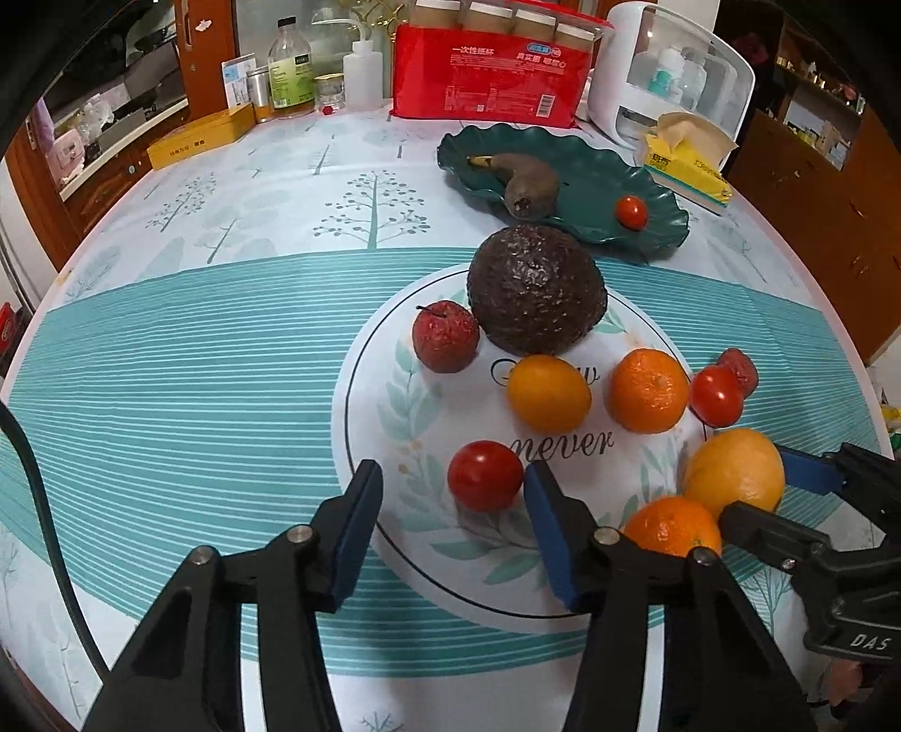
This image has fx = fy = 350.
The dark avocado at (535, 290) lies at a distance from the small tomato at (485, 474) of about 7 cm.
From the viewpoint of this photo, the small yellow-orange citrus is 13 cm away.
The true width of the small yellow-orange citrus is 4 cm.
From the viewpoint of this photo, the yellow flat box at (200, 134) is 33 cm away.
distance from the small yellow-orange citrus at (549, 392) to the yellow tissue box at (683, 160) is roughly 42 cm
